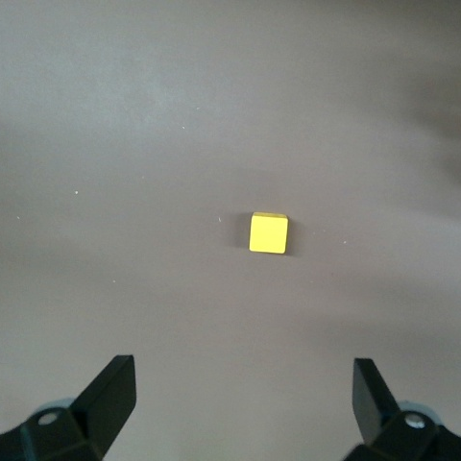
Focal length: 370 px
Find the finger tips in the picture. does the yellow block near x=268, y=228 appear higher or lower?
The yellow block near x=268, y=228 is higher in the picture.
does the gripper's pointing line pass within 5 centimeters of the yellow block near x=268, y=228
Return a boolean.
true
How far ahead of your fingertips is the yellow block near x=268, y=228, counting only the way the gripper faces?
Something like 35.5 centimeters.
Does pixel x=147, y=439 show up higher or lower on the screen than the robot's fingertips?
In the image, pixel x=147, y=439 appears lower than the robot's fingertips.
